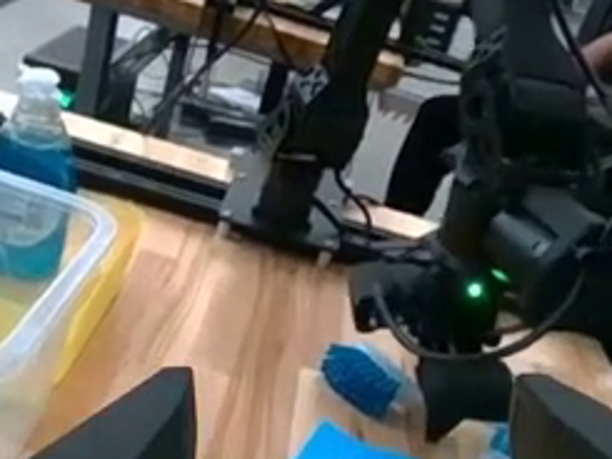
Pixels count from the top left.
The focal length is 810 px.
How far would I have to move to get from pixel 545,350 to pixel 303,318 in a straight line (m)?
approx. 0.258 meters

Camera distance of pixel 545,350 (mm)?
approx. 808 millimeters

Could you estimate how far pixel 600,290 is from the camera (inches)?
approx. 33.2 inches

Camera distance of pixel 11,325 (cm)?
approx. 51.9 centimeters

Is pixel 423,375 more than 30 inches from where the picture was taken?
no

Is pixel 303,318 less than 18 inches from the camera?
no

